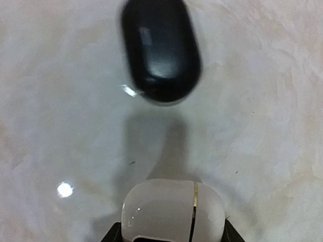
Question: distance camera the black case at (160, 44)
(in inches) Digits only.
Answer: 4.0

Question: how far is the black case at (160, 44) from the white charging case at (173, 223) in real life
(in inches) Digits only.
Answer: 3.4

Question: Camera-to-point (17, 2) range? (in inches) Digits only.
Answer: 4.5

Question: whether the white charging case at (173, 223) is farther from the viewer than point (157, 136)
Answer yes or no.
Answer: No

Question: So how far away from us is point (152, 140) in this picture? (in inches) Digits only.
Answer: 4.9

